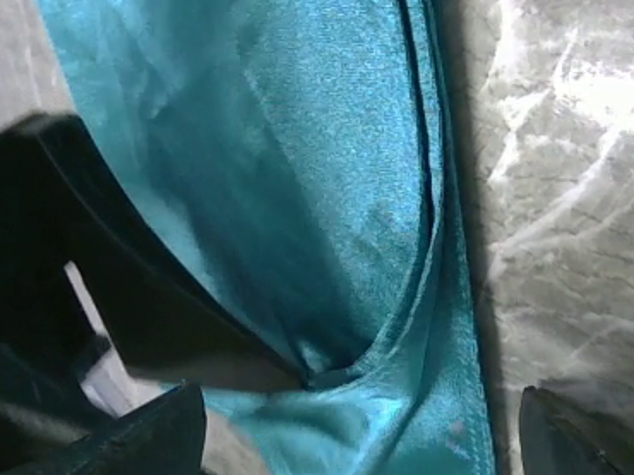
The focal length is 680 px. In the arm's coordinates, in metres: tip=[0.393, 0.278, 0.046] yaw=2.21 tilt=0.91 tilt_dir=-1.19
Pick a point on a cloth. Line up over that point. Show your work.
Cloth: at (251, 57)
Where the gripper would land: (451, 352)
Offset right in the image ≈ -0.081 m
Offset up in the image ≈ 0.050 m
Image right, in the arm's axes = (cos(yaw), sin(yaw)) = (cos(2.21), sin(2.21)) = (-0.597, 0.803)
Image up, in the arm's axes = (-sin(yaw), cos(yaw)) = (-0.803, -0.597)
Move = offset right × image right + offset up × image up = -0.081 × (-0.597, 0.803) + 0.050 × (-0.803, -0.597) = (0.008, -0.095) m
New position = tip + move = (0.393, 0.278) + (0.008, -0.095) = (0.401, 0.183) m
Distance to move = √(0.008² + (-0.095)²) = 0.095 m
Already lined up (within 0.02 m)? 0.095 ≥ 0.02, so no
